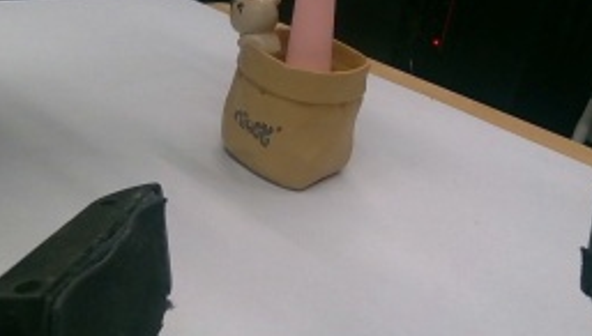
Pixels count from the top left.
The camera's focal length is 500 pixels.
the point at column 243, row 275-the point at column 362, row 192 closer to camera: The point at column 243, row 275
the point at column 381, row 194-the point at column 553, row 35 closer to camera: The point at column 381, row 194
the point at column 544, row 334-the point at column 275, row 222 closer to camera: The point at column 544, row 334
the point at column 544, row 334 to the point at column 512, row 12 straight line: 169.1 centimetres
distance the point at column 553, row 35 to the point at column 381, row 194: 155.7 centimetres
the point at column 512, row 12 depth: 167.2 centimetres
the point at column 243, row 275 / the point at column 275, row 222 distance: 4.6 centimetres
